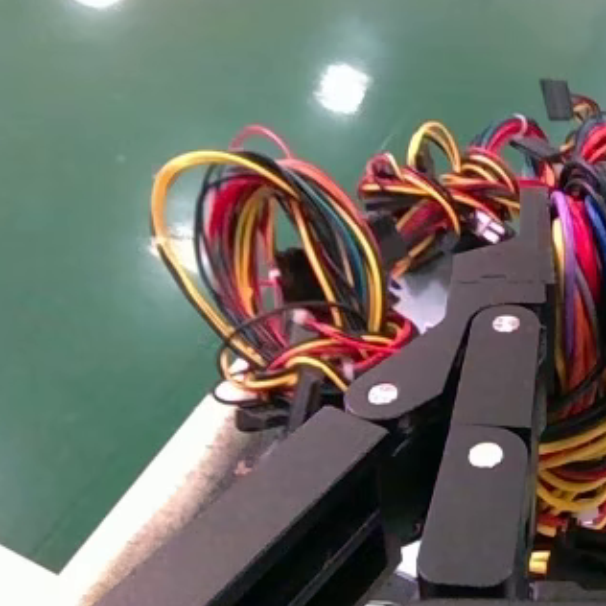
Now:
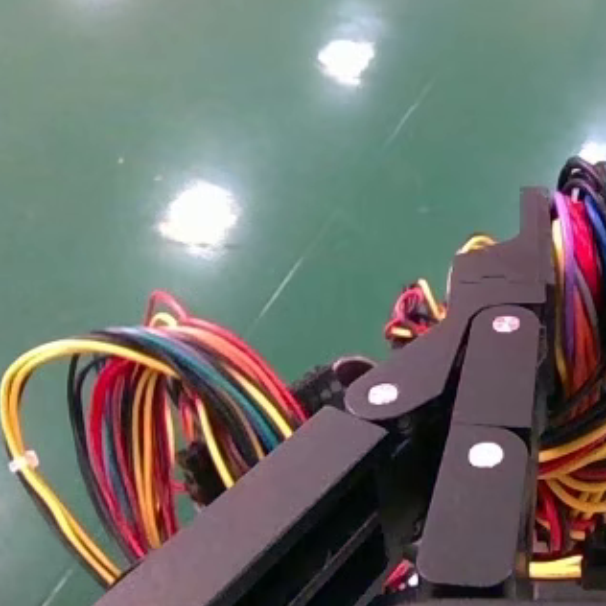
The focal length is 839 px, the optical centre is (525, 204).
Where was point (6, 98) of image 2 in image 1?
[11, 101]
